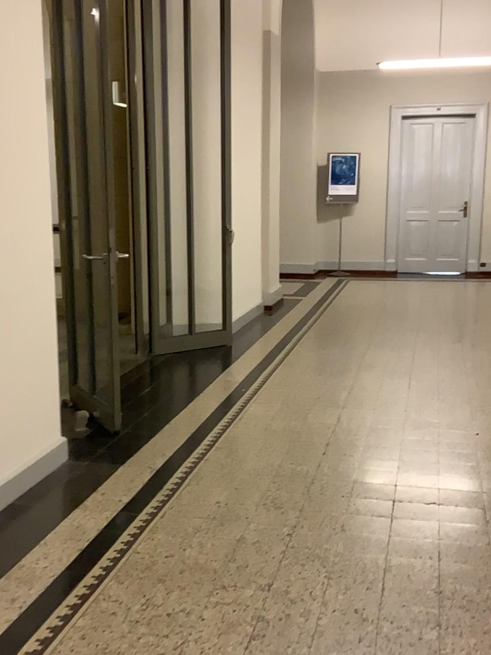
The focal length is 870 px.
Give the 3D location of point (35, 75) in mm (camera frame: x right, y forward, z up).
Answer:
(-1023, 4232, 1223)

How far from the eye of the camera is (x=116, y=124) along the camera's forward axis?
16.1 feet

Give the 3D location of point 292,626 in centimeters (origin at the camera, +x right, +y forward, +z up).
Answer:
(16, 289, -100)

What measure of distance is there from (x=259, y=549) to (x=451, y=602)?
794mm

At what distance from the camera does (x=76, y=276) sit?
4576mm

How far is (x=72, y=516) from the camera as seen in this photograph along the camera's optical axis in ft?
12.5

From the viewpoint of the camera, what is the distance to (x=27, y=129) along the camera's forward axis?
417 cm

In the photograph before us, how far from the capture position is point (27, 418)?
429 centimetres

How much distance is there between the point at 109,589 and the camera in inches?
124

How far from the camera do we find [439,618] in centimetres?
296

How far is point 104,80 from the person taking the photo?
473 centimetres

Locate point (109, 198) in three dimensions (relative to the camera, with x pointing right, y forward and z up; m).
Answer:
(-0.76, 4.86, 0.72)

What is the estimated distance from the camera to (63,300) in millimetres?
4556
